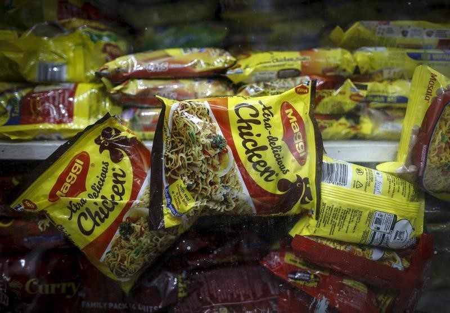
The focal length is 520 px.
distance from camera to point (396, 18): 51.4 cm.
range to the crumpled plastic packet at (101, 200): 43.2 cm.
the red noodle packet at (356, 262) z distance from camera: 44.9 cm.
lens-to-point (361, 189) distance: 43.9 cm.
